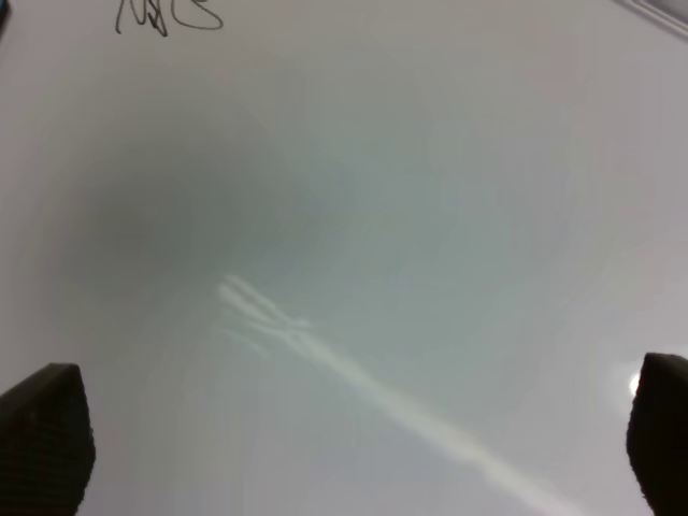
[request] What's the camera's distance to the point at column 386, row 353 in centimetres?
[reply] about 46.5 cm
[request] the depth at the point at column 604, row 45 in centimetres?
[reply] about 58.5 cm
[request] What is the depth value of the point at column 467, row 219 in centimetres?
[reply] about 50.9 cm
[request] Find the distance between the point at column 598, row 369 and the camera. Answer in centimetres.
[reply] about 48.0 cm
